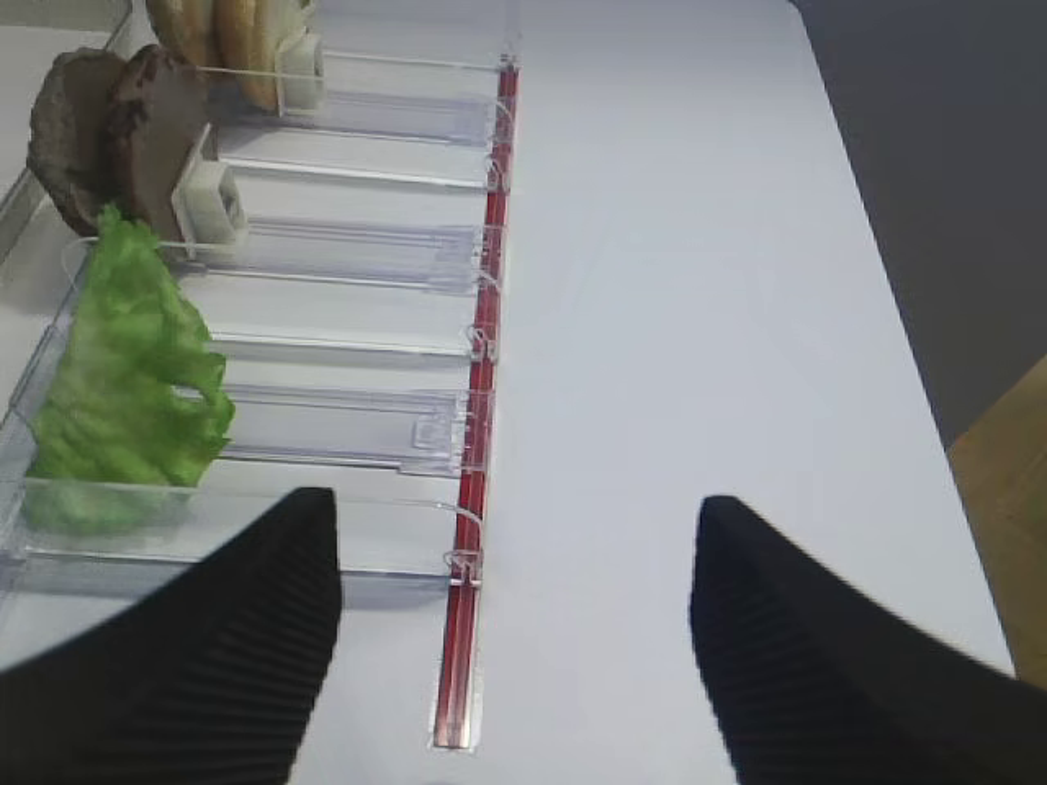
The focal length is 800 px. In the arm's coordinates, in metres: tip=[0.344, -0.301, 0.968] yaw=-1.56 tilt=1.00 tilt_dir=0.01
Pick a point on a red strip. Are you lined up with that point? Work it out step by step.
Red strip: at (463, 601)
Where the gripper would land if lowered vertically: (517, 756)
Offset right in the picture ≈ -0.020 m
Offset up in the picture ≈ 0.051 m
Picture right, in the arm's axes = (cos(yaw), sin(yaw)) = (cos(-1.56), sin(-1.56)) = (0.011, -1.000)
Picture up, in the arm's axes = (-sin(yaw), cos(yaw)) = (1.000, 0.011)
Move = offset right × picture right + offset up × picture up = -0.020 × (0.011, -1.000) + 0.051 × (1.000, 0.011) = (0.051, 0.021) m
New position = tip + move = (0.344, -0.301) + (0.051, 0.021) = (0.395, -0.280) m
Length of the move = √(0.051² + 0.021²) = 0.055 m
Lined up (within 0.02 m)? 0.055 ≥ 0.02, so no
